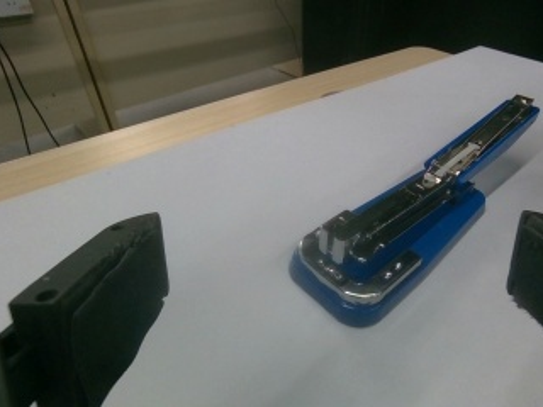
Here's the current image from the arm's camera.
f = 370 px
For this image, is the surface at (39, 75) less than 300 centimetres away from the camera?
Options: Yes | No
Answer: Yes
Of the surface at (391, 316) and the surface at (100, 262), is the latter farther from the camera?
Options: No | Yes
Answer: No
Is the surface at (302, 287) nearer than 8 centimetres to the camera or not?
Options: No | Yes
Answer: No
